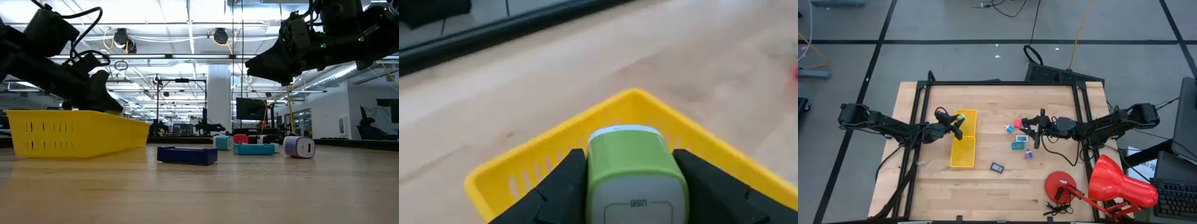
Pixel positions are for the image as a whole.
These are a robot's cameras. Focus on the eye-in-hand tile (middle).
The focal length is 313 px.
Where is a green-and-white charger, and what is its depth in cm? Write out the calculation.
Location: (634, 197)
Edge pixels: (586, 191), (688, 191)
Apparent size = 688 - 586 = 102 px
Real size ~ 2.8 cm
Distance from the camera = focal length * real size / apparent size = 313 * 2.8 / 102 = 8.6 cm
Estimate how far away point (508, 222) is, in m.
0.060
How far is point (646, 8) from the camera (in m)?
0.429
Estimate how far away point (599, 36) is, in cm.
35.8
